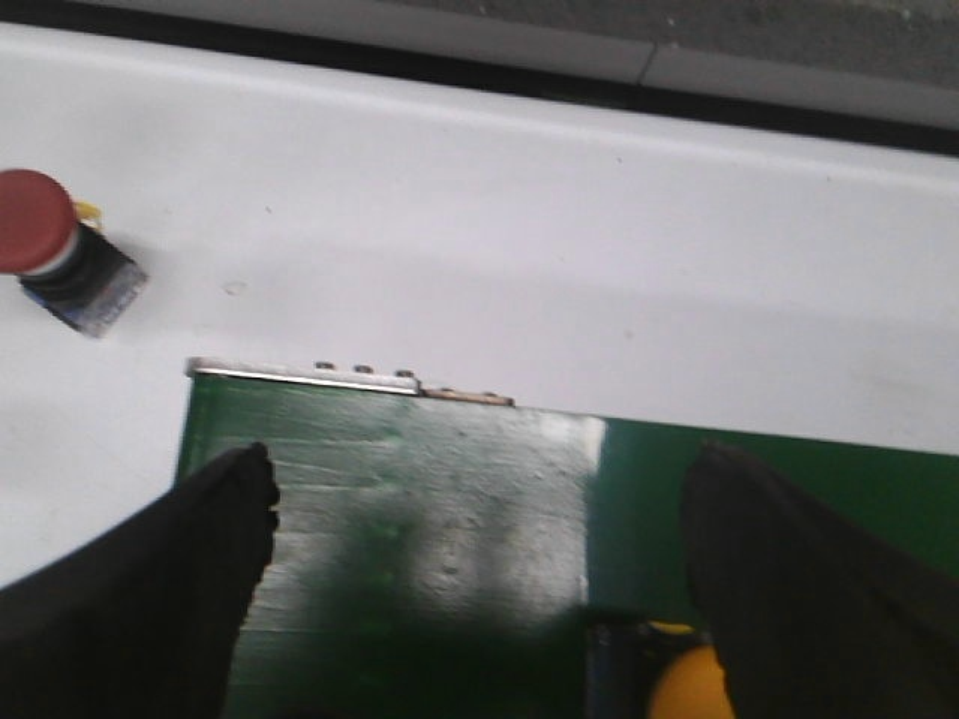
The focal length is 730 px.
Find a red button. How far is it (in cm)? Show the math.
Position in the image: (38, 216)
Endpoints: (38, 173), (38, 267)
Size in pixels = 267 − 173 = 94 px
Real size ≈ 3.4 cm
Distance = focal length × real size ÷ size in pixels = 730 × 3.4 ÷ 94 = 26.4 cm
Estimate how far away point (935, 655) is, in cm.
6.3
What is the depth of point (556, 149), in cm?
36.6
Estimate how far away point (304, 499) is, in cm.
24.1
